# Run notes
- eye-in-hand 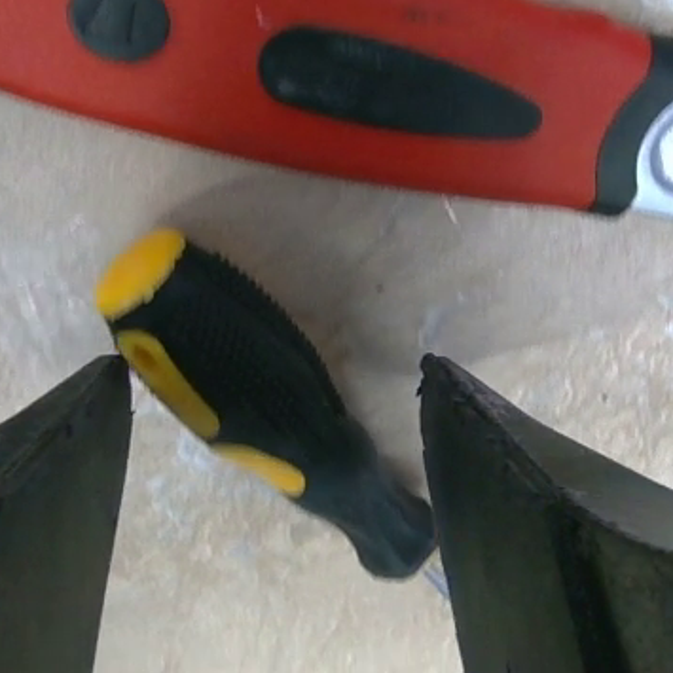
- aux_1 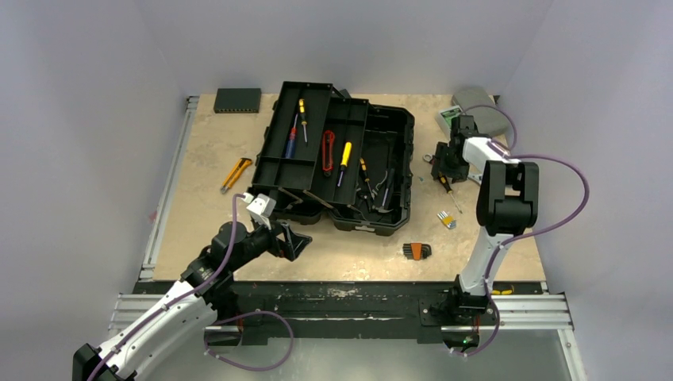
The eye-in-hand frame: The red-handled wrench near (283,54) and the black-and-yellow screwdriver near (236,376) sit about 2.0 inches from each other.
